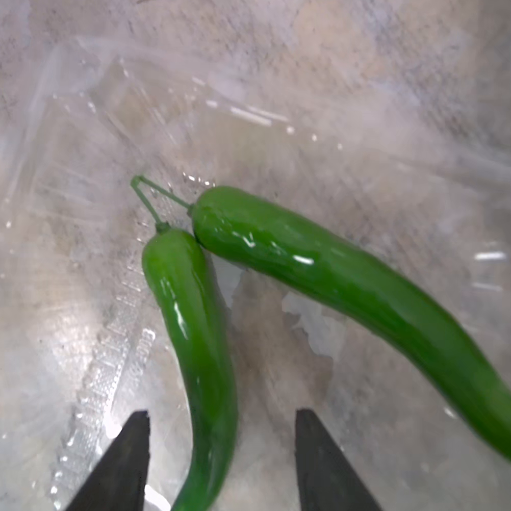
Measured horizontally, which is nearer the right border of the photo: the slim pepper at pixel [200, 330] or the thicker pepper at pixel [368, 286]? Answer: the thicker pepper
From the viewpoint of someone facing the lens, which side is the thicker pepper at pixel [368, 286] on when compared to the slim pepper at pixel [200, 330], right or left? Answer: left
